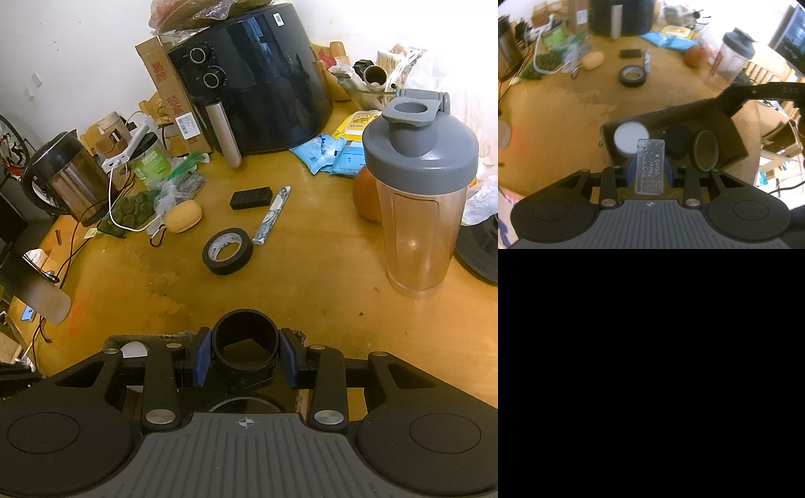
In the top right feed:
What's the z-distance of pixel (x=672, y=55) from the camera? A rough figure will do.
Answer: Around 0.45 metres.
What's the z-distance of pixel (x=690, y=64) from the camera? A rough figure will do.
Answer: Around 0.42 metres.
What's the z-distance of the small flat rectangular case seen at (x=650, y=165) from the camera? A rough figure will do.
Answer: Around 0.14 metres.
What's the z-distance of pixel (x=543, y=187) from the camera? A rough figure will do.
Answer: Around 0.21 metres.
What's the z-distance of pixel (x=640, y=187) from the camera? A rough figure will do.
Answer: Around 0.13 metres.
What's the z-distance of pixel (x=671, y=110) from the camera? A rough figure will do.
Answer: Around 0.25 metres.
